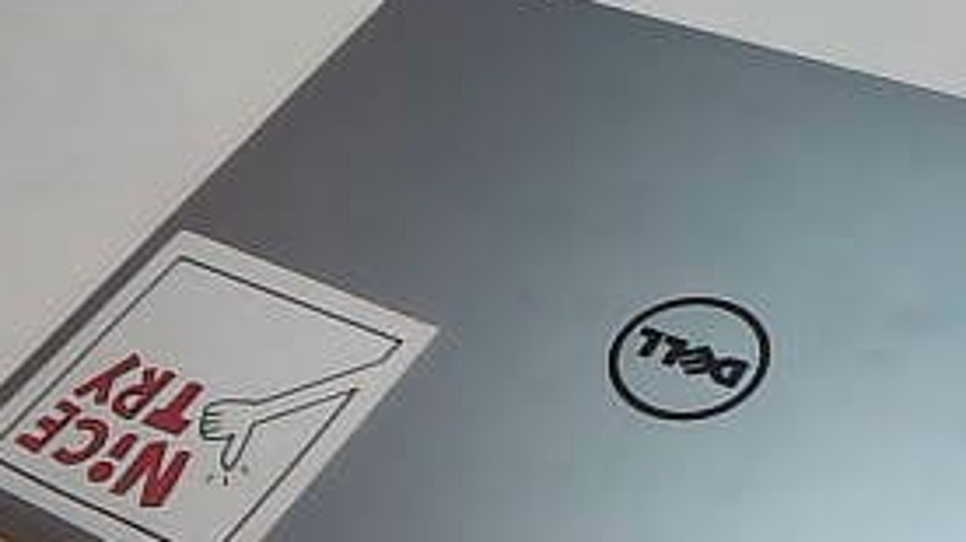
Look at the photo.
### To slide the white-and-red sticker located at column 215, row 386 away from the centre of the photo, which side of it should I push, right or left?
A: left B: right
B: right

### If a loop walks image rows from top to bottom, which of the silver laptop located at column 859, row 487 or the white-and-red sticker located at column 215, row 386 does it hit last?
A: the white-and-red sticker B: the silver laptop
B: the silver laptop

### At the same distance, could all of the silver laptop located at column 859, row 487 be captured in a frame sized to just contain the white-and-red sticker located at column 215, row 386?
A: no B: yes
A: no

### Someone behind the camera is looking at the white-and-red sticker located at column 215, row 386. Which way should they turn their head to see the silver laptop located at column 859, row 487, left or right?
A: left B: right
B: right

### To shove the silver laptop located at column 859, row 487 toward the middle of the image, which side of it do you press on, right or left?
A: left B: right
B: right

